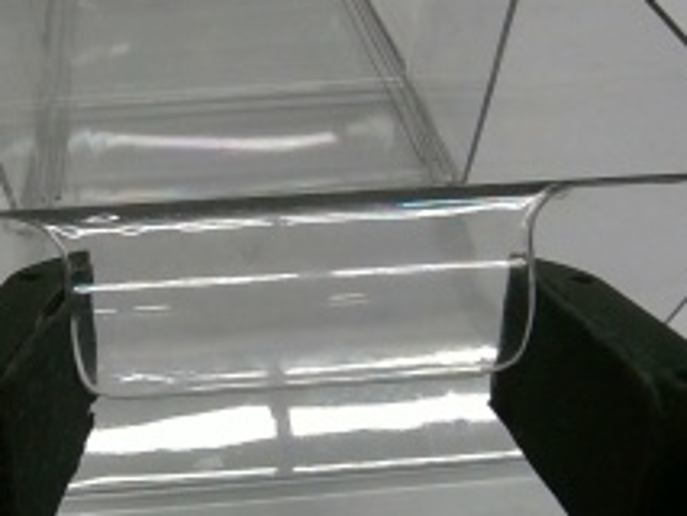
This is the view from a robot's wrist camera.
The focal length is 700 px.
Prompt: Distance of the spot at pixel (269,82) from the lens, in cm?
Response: I'd say 29.9cm.

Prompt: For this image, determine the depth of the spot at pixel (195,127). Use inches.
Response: Its depth is about 10.8in.

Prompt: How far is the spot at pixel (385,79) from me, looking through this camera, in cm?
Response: Looks like 30.3cm.

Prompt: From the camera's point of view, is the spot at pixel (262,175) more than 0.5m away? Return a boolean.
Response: False

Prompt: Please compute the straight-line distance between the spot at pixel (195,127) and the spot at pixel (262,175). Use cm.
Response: Somewhere around 4.0cm.

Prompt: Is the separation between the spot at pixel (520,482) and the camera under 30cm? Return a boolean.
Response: True

